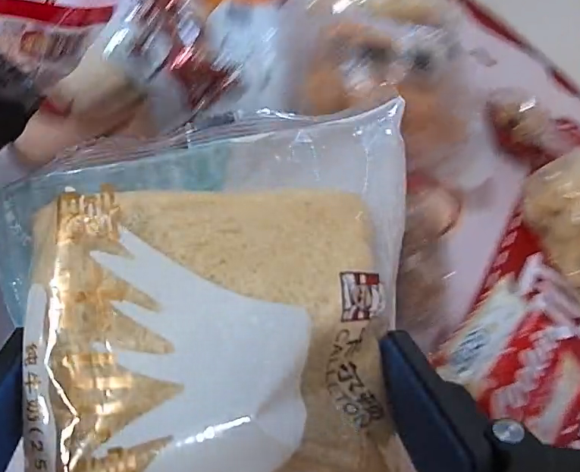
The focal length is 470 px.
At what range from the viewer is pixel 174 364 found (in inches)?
3.64

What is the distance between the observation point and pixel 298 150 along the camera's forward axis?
0.122 m

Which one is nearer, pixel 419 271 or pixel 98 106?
pixel 419 271

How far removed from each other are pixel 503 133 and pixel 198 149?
185mm

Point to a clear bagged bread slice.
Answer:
[210,353]

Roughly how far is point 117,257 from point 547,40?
12.93 inches

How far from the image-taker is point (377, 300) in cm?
10.8

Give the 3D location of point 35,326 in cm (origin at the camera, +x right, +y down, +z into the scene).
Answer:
(-5.5, 2.1, 9.0)

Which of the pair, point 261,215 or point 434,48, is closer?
point 261,215

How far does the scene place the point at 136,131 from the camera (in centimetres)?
22.9

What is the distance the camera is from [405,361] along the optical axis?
0.099m

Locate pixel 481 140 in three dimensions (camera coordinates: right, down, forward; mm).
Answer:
(98, -45, 216)

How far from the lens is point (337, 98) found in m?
0.203

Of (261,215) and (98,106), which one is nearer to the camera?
(261,215)

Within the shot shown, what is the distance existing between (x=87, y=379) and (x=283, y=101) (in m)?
0.160

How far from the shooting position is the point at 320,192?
0.117m

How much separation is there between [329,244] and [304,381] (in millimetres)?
32

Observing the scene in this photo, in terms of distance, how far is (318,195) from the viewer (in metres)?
0.116
